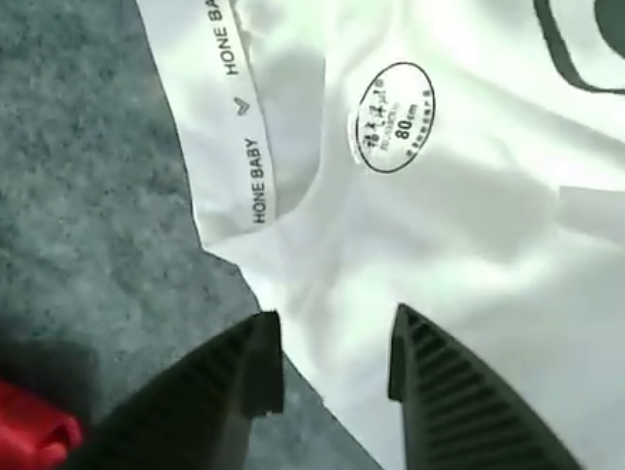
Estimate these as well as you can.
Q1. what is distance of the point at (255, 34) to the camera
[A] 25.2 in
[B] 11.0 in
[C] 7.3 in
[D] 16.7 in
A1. [C] 7.3 in

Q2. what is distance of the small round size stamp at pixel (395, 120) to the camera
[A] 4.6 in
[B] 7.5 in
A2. [B] 7.5 in

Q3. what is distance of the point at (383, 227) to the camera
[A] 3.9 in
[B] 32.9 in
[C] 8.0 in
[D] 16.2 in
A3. [C] 8.0 in

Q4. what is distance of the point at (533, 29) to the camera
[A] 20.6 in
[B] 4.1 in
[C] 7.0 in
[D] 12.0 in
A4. [C] 7.0 in

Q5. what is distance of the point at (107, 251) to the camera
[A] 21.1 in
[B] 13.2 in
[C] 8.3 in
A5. [C] 8.3 in

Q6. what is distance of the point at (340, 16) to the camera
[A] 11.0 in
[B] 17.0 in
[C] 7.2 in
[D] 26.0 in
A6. [C] 7.2 in

